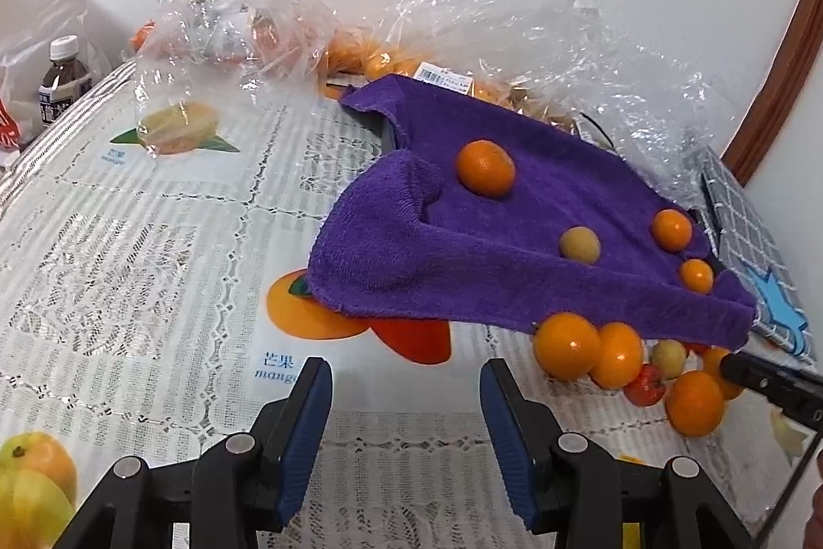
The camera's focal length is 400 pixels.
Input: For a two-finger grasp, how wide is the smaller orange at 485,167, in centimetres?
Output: 4.2 cm
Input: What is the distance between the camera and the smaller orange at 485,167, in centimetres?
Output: 25.0 cm
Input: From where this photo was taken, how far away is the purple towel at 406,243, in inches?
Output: 6.5 in
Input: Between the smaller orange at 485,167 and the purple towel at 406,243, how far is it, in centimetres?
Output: 11.4 cm
